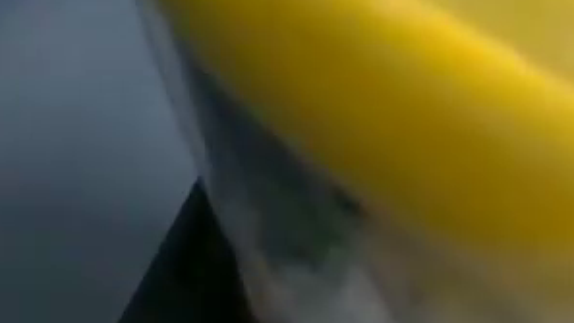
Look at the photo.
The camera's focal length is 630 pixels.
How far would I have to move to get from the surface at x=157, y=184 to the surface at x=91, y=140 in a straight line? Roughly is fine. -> around 1 inch
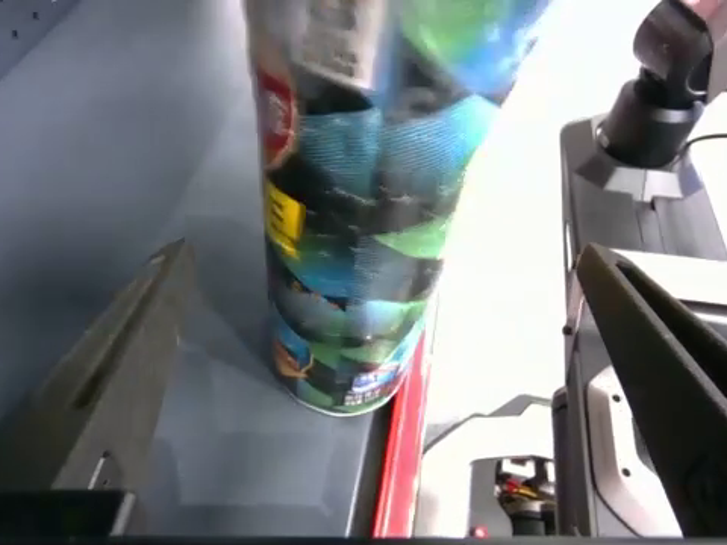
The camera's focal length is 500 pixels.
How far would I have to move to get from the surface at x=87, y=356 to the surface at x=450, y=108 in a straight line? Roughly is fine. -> around 3 inches
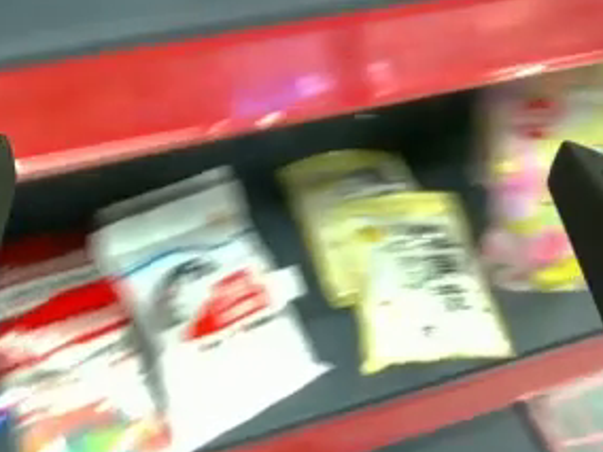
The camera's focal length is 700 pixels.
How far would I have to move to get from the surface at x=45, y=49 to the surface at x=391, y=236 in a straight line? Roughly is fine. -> around 20 inches
